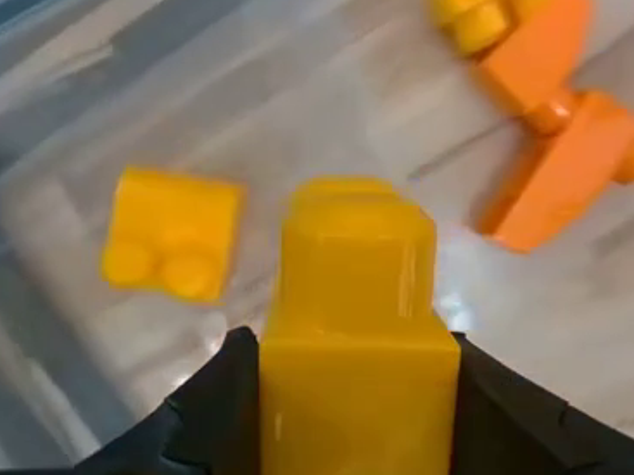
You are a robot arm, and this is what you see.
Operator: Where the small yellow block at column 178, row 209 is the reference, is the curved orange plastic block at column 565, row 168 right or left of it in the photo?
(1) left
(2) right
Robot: 2
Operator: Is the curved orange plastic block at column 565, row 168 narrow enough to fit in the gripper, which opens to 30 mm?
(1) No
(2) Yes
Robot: 1
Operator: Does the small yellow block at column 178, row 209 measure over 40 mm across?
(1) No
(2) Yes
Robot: 2
